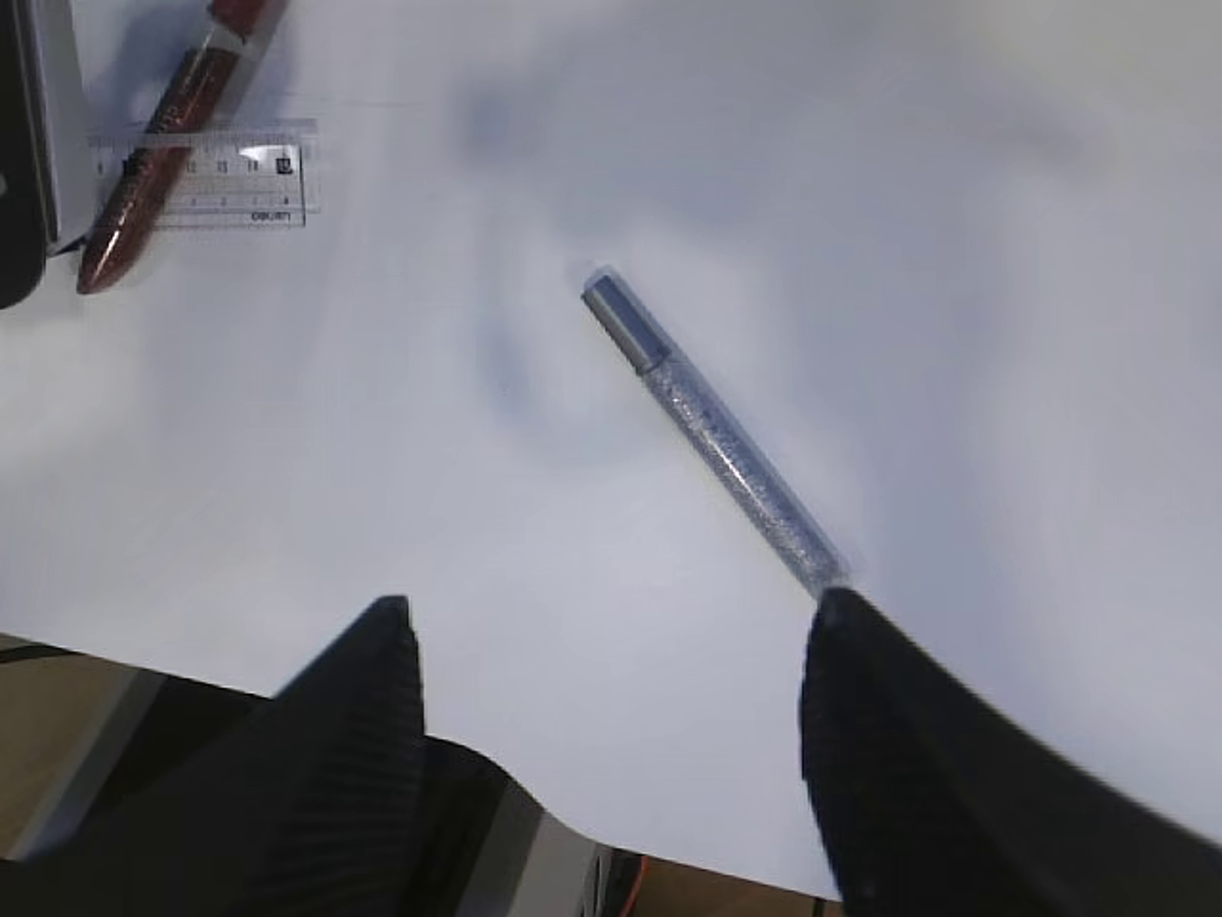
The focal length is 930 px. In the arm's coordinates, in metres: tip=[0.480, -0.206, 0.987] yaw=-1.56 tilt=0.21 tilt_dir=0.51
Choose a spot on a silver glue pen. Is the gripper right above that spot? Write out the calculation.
Silver glue pen: at (716, 430)
Spot straight below the gripper: (652, 365)
Gap right in the picture ≈ 0.021 m
Gap up in the picture ≈ -0.021 m
Picture right, in the arm's axes = (cos(yaw), sin(yaw)) = (cos(-1.56), sin(-1.56)) = (0.011, -1.000)
Picture up, in the arm's axes = (-sin(yaw), cos(yaw)) = (1.000, 0.011)
Move = gap right × picture right + gap up × picture up = 0.021 × (0.011, -1.000) + (-0.021) × (1.000, 0.011) = (-0.021, -0.021) m
Goal = tip + move = (0.480, -0.206) + (-0.021, -0.021) = (0.459, -0.227) m
Length of the move = √((-0.021)² + (-0.021)²) = 0.030 m
Lined up (within 0.02 m)? 0.030 ≥ 0.02, so no
